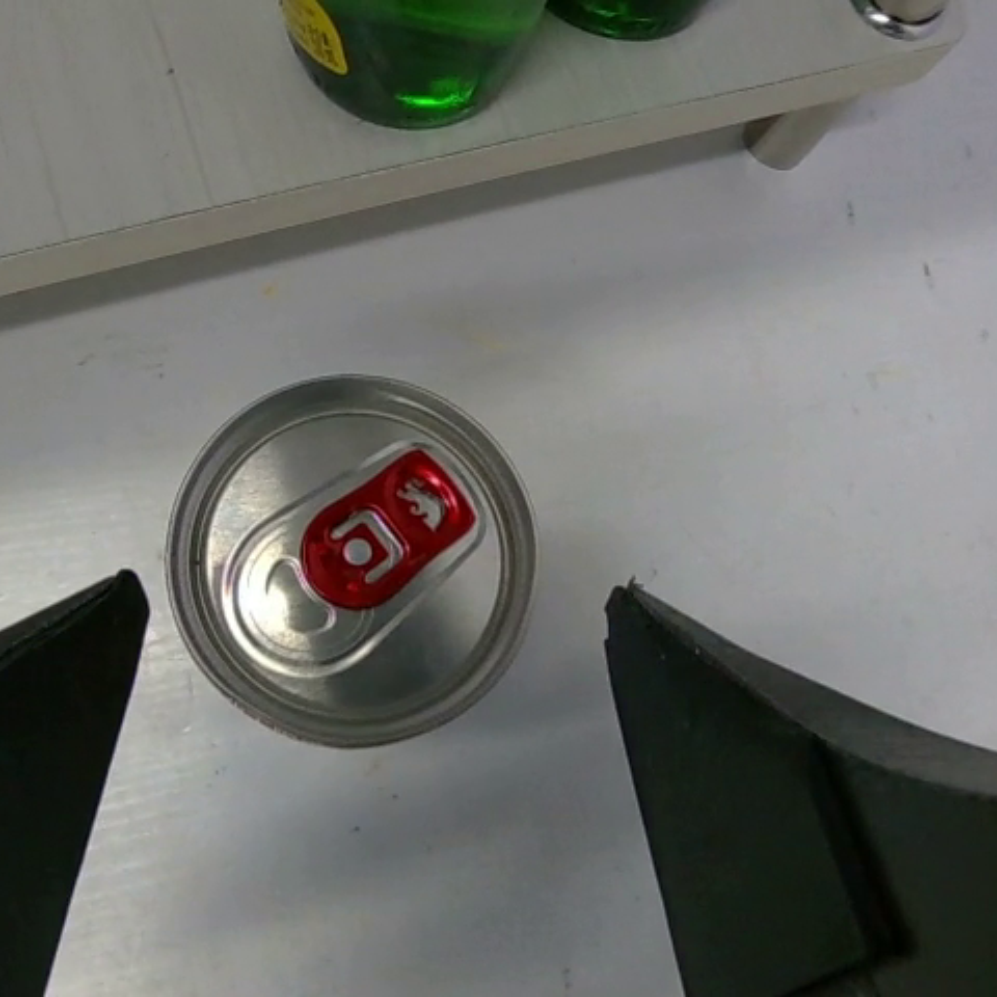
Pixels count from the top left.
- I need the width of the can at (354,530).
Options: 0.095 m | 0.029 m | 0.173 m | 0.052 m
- 0.052 m
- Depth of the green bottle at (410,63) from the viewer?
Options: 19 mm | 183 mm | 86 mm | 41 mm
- 183 mm
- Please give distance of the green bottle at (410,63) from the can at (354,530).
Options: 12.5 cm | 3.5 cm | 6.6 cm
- 12.5 cm
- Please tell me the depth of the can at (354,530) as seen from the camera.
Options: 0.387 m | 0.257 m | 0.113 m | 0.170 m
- 0.113 m
